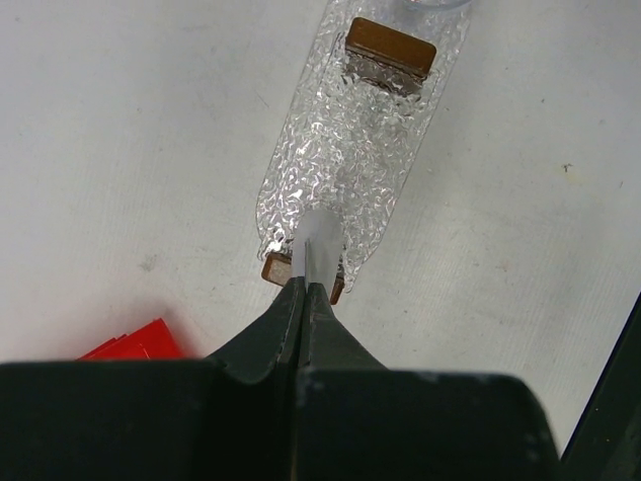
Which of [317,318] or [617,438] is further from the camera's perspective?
[617,438]

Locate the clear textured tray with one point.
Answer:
(352, 149)

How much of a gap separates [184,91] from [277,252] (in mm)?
176

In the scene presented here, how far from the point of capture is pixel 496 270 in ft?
1.184

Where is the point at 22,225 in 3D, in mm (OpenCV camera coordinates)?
(-286, -15, 377)

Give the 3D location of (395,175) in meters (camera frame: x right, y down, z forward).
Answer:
(0.066, -0.057, 0.351)

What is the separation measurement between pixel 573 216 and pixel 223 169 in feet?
1.034

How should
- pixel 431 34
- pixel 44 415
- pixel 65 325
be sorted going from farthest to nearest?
pixel 65 325, pixel 431 34, pixel 44 415

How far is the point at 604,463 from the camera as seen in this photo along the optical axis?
38.3 centimetres

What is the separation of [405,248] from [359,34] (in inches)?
7.17

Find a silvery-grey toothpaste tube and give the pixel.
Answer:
(320,245)

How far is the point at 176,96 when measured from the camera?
1.157 ft

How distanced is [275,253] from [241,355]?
0.708 ft

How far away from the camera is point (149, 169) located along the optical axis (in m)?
0.364

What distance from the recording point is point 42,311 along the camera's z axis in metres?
0.390

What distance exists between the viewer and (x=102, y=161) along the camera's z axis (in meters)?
0.364

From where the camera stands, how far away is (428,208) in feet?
1.167

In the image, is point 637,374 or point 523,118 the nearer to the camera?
point 523,118

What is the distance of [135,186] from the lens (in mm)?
367
